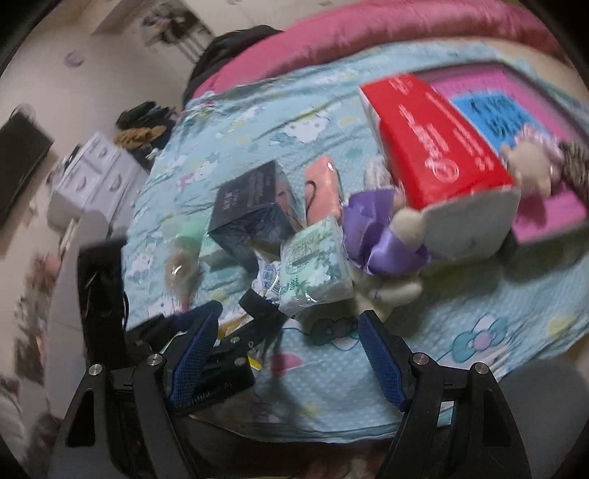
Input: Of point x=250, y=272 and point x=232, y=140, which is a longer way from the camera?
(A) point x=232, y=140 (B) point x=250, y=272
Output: (A) point x=232, y=140
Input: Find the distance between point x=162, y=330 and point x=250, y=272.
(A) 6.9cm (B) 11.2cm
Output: (B) 11.2cm
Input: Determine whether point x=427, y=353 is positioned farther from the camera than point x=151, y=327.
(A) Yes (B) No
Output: (B) No
